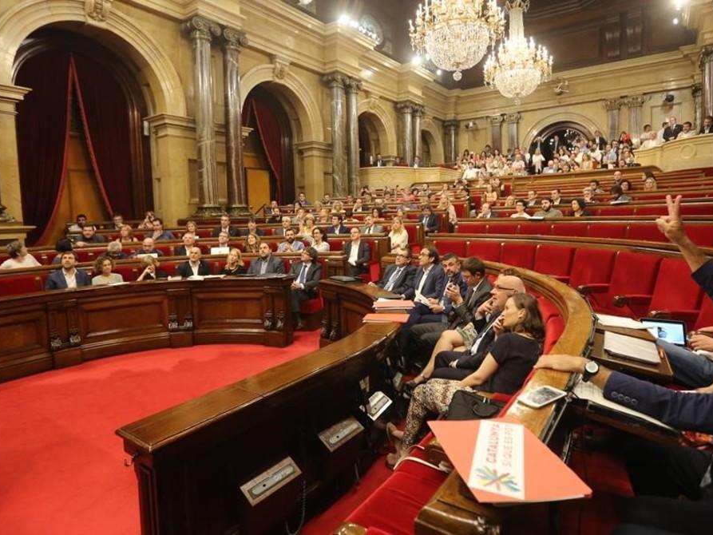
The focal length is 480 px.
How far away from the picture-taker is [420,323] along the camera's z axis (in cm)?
370

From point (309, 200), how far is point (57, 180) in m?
6.39

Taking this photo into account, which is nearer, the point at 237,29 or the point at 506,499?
the point at 506,499

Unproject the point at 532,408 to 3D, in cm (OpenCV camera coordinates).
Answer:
(41, 33, 109)

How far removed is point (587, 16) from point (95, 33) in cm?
1630

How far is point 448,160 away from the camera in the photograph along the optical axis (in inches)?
795

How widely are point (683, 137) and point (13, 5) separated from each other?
1260 cm

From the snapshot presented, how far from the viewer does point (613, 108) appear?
54.9ft

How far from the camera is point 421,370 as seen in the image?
351cm

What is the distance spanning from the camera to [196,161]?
10208mm

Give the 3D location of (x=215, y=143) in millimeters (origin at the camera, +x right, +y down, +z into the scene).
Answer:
(-2917, -2576, 10159)

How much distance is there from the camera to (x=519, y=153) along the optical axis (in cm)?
1432

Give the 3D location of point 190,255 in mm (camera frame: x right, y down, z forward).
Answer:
(-1743, -121, 5174)

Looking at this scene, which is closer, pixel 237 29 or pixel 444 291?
pixel 444 291

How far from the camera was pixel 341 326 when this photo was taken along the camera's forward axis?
14.6 ft

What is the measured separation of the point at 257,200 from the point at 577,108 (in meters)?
12.4

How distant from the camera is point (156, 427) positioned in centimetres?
157

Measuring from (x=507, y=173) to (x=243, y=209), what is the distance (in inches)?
312

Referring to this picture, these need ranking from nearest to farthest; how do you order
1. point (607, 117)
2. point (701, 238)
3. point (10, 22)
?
point (701, 238) → point (10, 22) → point (607, 117)

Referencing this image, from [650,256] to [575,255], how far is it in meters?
0.78

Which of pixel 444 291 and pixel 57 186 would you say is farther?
pixel 57 186

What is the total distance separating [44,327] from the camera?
412 centimetres

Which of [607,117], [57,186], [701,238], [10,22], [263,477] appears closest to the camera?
[263,477]
